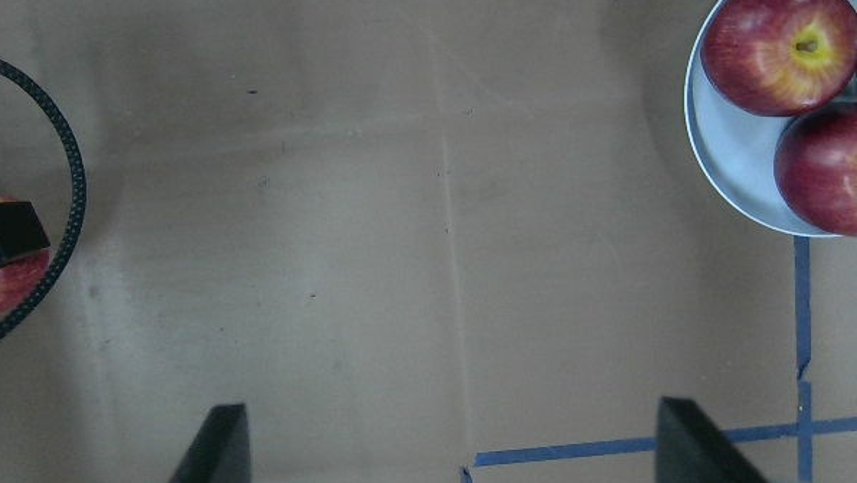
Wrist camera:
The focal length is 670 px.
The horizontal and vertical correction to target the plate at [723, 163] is twenty centimetres to the right and four centimetres up.
